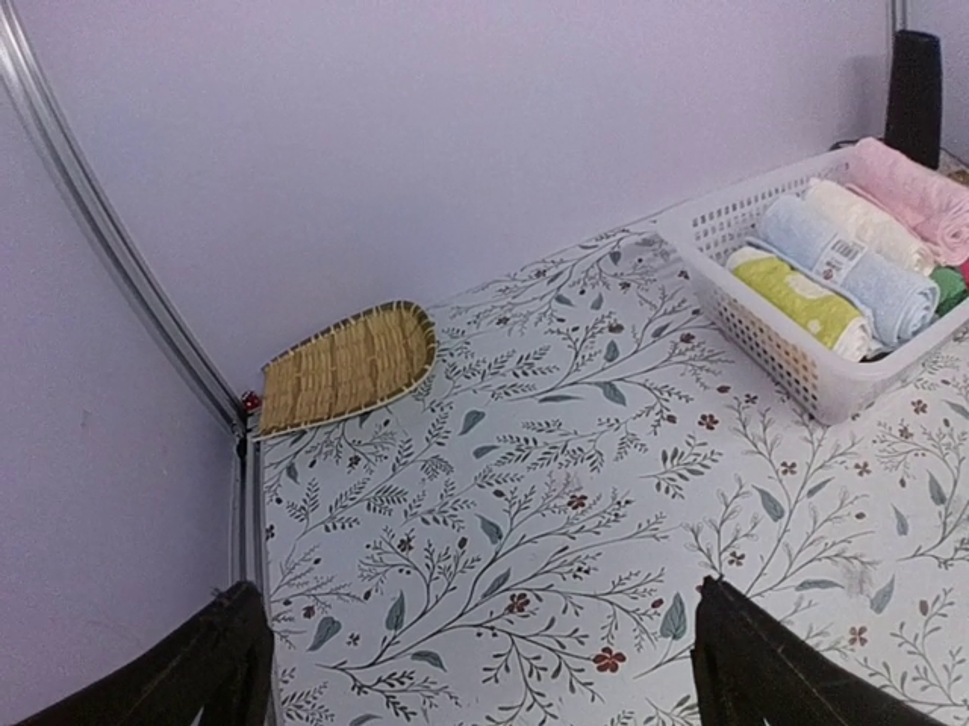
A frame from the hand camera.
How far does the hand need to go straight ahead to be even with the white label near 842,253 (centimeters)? about 27.5 cm
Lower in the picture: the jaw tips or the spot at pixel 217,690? the spot at pixel 217,690
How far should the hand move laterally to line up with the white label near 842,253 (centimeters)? 28.5 cm to the right
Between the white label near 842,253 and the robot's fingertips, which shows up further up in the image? the white label near 842,253
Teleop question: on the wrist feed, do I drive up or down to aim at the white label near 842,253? up
